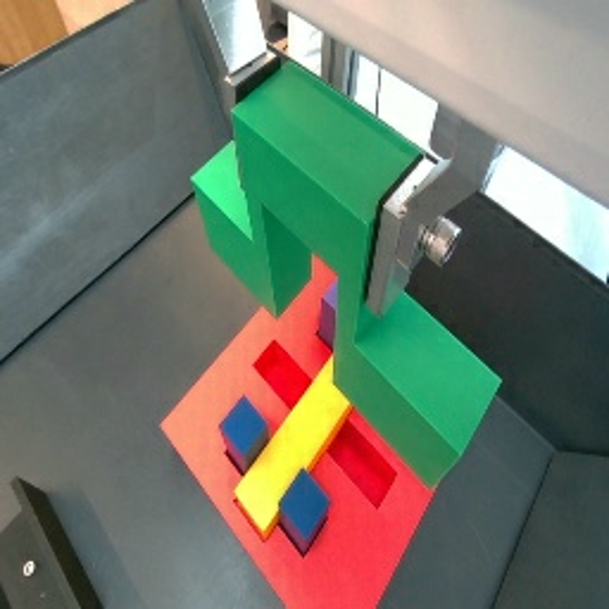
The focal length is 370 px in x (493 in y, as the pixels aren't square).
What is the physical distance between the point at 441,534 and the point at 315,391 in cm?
17.7

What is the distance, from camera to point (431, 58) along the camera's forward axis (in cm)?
7.1

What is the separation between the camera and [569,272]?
1.057ft

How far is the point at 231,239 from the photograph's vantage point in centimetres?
19.9

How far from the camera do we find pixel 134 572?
362 mm

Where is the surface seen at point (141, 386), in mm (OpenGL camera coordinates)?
(-187, -74, -442)

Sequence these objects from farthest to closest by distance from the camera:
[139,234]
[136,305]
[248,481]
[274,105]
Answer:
1. [139,234]
2. [136,305]
3. [248,481]
4. [274,105]

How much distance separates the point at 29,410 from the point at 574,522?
1.920ft

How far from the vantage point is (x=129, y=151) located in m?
0.518

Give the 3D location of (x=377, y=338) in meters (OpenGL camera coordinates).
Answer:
(0.033, -0.011, -0.156)

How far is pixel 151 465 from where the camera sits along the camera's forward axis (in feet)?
1.328

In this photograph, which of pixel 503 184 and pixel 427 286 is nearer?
pixel 427 286

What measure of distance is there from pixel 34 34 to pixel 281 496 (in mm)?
1902

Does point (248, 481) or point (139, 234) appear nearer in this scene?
point (248, 481)

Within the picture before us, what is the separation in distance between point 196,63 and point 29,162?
252 mm

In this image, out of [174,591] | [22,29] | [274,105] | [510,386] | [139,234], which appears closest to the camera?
[274,105]

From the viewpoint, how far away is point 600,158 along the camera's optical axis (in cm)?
5.8

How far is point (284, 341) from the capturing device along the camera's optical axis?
1.347 feet

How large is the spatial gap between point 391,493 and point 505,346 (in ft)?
0.597

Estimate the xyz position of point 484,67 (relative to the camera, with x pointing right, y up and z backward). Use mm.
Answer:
(33, 31, -65)

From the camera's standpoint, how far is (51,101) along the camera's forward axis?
46.7cm

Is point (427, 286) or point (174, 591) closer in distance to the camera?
point (174, 591)

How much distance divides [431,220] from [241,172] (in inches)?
3.14
